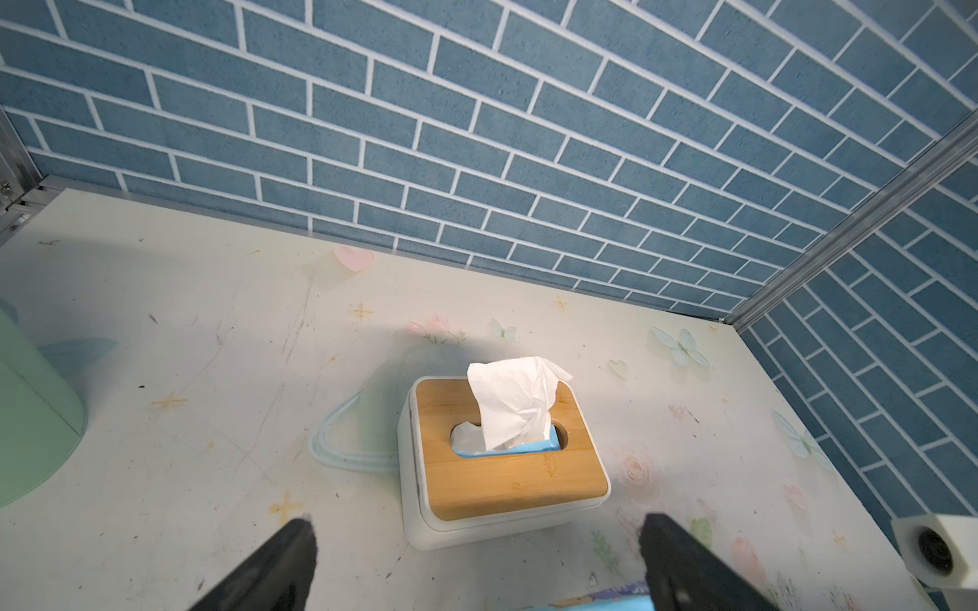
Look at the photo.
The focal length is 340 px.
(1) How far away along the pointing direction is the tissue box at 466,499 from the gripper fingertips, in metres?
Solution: 0.115 m
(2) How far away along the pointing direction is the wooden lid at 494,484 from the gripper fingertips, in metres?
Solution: 0.130 m
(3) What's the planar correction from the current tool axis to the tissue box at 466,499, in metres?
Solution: 0.008 m left, then 0.139 m down
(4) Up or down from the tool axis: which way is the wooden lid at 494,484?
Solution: down
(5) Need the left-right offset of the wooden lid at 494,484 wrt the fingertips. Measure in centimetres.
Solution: 1.3 cm right
